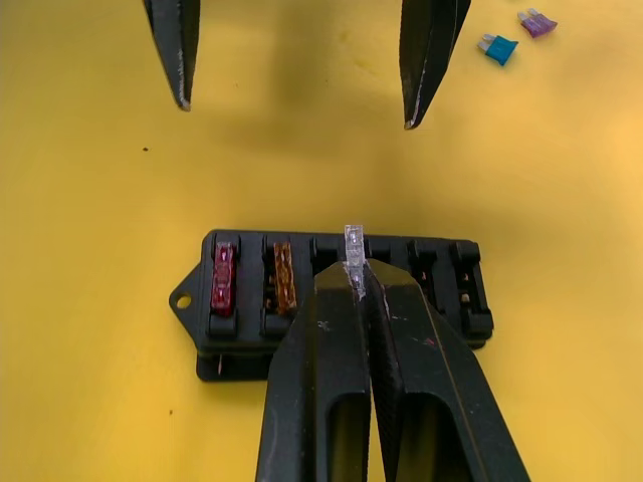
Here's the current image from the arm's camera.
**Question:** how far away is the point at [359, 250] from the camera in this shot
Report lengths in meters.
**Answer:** 0.101 m

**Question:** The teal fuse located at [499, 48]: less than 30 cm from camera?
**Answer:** yes

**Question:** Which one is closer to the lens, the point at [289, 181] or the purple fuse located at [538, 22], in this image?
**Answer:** the point at [289, 181]

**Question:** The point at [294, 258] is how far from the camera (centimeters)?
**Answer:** 12.1 cm

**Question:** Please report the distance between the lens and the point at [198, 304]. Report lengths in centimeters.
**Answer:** 11.5 cm

